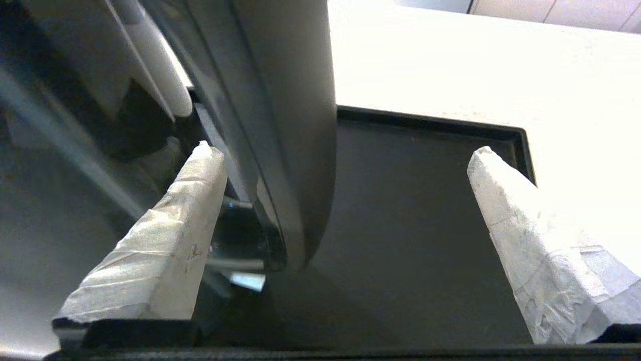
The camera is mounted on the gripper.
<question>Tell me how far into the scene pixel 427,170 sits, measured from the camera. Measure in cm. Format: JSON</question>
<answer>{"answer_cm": 26.3}</answer>
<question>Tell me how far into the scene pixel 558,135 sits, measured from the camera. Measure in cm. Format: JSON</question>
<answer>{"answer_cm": 28.9}</answer>
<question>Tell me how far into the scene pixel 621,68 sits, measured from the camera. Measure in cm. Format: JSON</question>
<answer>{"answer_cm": 34.1}</answer>
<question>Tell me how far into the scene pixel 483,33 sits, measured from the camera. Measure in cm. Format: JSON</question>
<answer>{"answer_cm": 38.3}</answer>
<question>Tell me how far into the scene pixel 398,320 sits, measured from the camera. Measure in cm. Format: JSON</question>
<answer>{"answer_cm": 20.1}</answer>
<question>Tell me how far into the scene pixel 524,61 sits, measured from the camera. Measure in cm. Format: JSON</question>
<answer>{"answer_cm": 35.0}</answer>
